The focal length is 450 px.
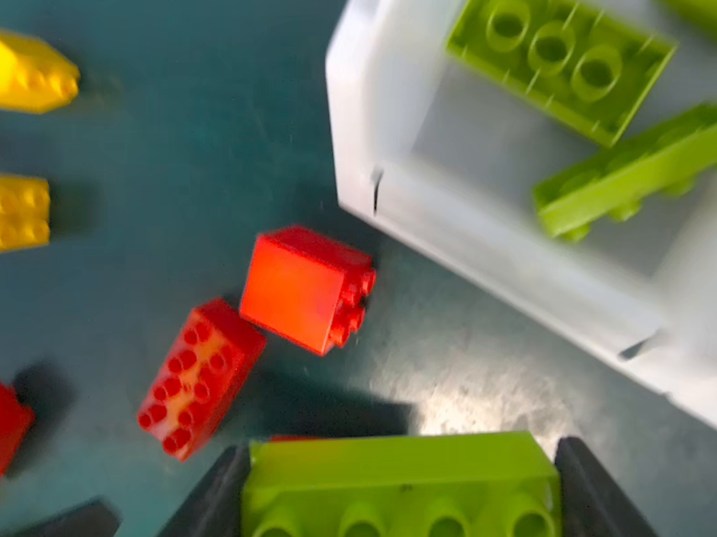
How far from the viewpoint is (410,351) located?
196mm

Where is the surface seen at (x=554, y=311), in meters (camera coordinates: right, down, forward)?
(0.061, 0.012, 0.138)

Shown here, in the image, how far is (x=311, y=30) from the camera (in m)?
0.18

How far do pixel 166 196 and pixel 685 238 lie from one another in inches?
8.72

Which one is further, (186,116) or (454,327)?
(186,116)

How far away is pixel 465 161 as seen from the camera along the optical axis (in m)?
0.17

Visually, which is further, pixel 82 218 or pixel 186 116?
pixel 82 218

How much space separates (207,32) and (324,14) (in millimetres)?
59

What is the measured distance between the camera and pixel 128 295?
0.24m

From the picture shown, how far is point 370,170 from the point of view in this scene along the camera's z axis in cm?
14.0

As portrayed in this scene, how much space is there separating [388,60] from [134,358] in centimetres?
20.7

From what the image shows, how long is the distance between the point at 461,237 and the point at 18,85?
0.21 meters

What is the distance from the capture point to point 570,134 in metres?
0.16

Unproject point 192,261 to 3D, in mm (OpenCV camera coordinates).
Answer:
(-81, -5, 227)

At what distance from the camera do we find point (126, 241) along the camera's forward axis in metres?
0.24

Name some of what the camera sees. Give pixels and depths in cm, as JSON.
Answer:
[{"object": "lime green brick", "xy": [399, 535], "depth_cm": 8.8}]

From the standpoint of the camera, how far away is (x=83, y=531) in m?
0.18
